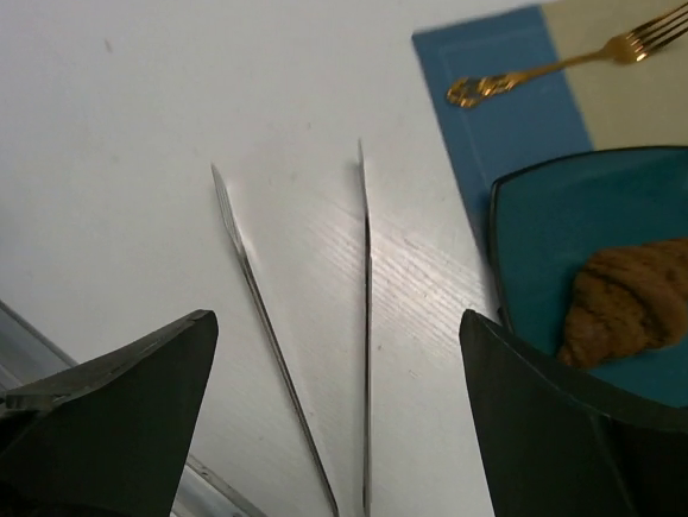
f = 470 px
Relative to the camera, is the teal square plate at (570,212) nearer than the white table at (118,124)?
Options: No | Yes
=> Yes
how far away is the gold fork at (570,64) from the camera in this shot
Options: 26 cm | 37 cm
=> 37 cm
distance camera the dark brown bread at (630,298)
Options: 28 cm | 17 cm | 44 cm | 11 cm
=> 28 cm
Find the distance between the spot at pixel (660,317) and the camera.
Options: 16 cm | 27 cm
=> 27 cm
